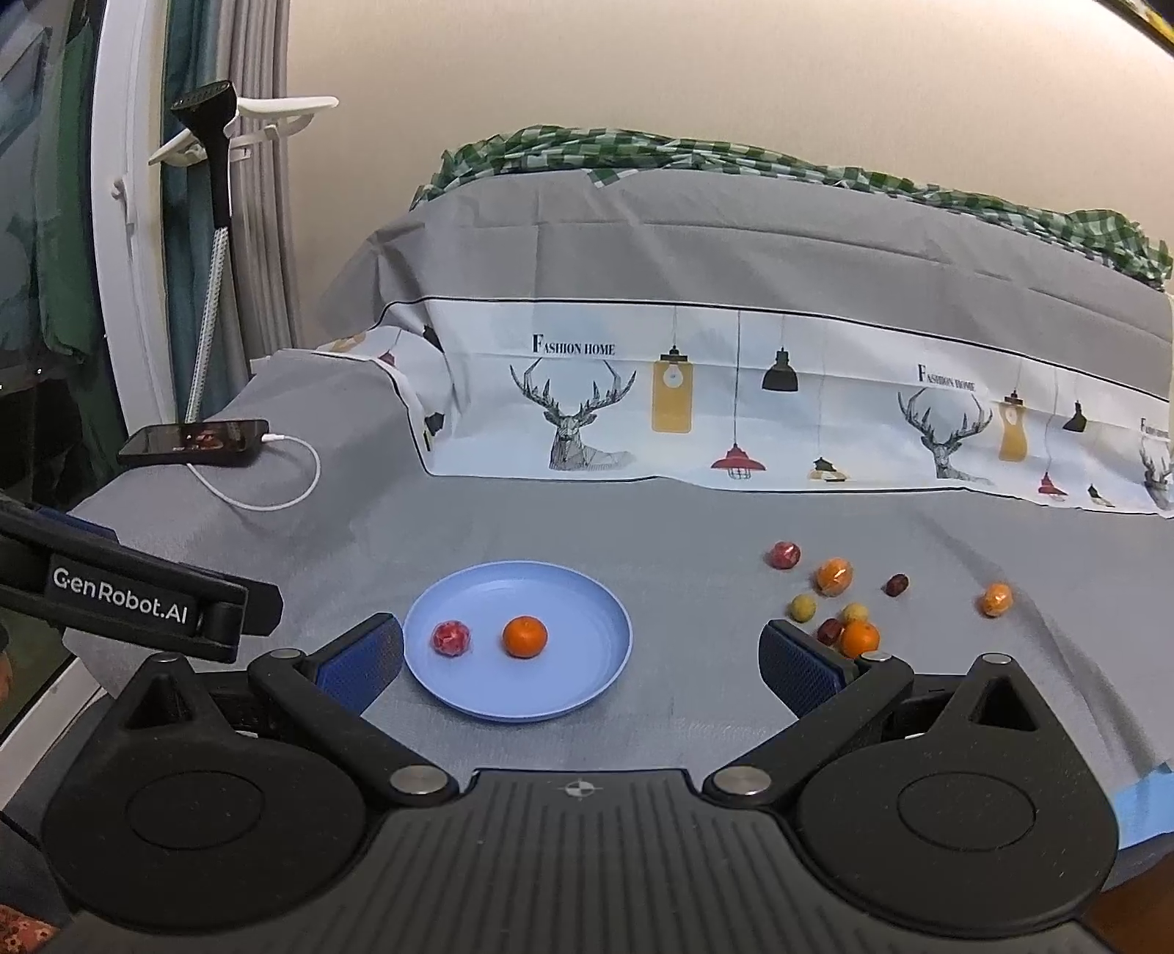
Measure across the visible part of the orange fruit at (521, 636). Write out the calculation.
Physical size ≈ 3.8 cm
Opposite edges: (502, 636), (547, 636)
Size in pixels = 547 - 502 = 45 px
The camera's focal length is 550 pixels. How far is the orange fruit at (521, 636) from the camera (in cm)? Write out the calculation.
Depth = focal length × physical size / size in pixels = 550 × 3.8 / 45 = 46.4 cm
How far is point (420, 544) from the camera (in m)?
0.603
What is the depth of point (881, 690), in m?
0.076
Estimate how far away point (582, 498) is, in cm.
70.8
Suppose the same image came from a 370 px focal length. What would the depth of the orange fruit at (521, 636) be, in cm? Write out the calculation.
Depth = focal length × physical size / size in pixels = 370 × 3.8 / 45 = 31.2 cm
